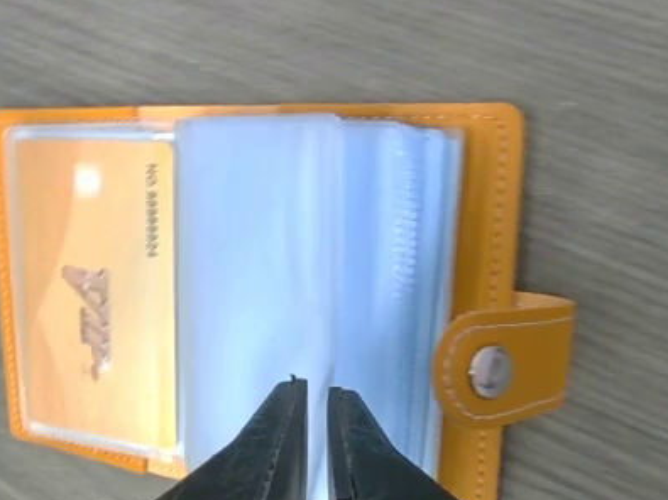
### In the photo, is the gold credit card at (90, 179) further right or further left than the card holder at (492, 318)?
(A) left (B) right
(A) left

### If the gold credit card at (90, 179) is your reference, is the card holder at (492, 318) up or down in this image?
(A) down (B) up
(A) down

